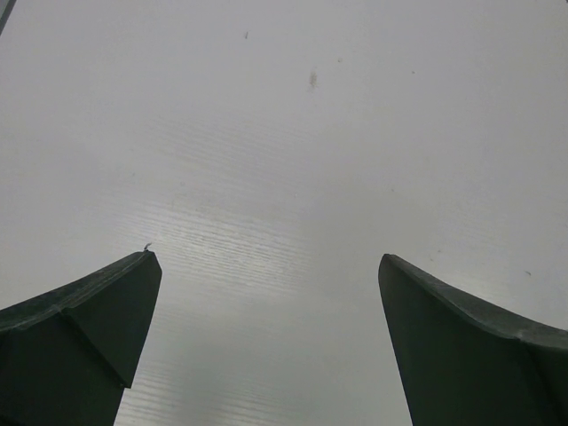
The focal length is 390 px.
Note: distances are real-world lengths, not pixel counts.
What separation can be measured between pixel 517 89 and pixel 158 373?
17.22 inches

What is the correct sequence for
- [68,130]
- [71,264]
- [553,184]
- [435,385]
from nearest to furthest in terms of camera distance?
[435,385], [71,264], [68,130], [553,184]

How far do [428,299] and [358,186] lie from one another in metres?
0.254

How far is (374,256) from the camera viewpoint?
33.5 centimetres

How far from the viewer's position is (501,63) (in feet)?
1.337

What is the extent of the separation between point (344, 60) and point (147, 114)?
191 mm

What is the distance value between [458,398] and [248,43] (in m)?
0.346

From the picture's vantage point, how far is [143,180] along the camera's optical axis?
31.3cm

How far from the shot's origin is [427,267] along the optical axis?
1.122 ft

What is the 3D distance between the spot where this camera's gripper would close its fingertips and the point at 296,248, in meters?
0.176

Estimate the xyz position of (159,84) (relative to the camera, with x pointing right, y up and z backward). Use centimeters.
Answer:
(-10.8, 11.1, -33.3)

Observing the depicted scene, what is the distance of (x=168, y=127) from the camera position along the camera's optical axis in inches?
12.84

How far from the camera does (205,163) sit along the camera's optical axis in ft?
1.068

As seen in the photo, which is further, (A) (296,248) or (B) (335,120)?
(B) (335,120)

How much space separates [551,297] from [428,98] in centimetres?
22.2

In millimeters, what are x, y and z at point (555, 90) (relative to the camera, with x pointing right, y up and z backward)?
(290, 131, -412)

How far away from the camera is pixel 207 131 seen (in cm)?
33.2

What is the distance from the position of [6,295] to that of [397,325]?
28.5cm

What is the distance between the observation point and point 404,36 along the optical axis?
39.2 centimetres

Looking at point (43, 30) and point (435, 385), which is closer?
point (435, 385)

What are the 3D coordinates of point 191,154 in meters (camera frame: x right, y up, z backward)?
(-0.078, 0.049, -0.325)

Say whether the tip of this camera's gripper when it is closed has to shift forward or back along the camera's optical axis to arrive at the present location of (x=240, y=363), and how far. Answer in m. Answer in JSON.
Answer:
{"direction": "forward", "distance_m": 0.147}

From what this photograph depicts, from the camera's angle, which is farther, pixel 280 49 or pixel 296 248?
pixel 280 49

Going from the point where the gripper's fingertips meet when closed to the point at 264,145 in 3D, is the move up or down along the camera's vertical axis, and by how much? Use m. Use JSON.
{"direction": "up", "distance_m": 0.077}

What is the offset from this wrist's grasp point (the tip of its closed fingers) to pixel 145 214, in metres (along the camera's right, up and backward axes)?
(-0.105, 0.017, -0.158)

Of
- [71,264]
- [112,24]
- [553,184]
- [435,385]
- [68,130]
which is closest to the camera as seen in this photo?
[435,385]

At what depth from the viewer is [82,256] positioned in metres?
0.292
